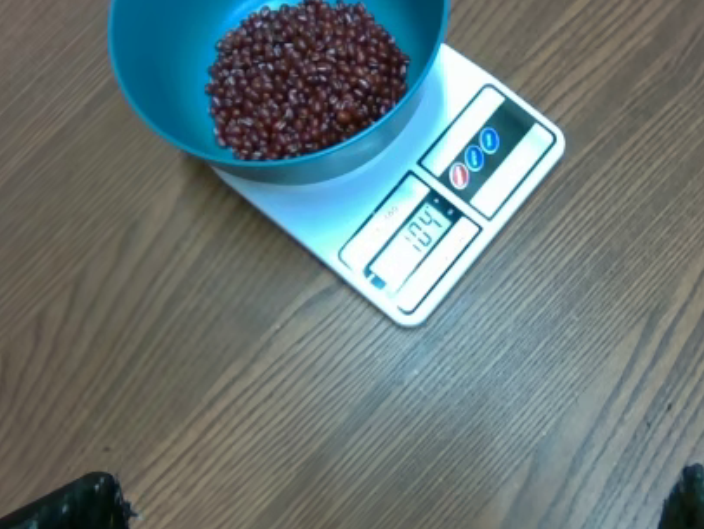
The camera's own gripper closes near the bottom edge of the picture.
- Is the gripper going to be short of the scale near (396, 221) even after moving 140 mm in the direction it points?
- yes
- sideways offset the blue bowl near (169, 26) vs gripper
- 127 mm left
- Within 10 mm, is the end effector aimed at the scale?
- no
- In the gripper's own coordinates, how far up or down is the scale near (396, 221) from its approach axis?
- 27 mm down
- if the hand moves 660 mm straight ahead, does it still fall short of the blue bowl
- no
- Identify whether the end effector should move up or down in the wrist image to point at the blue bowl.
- up
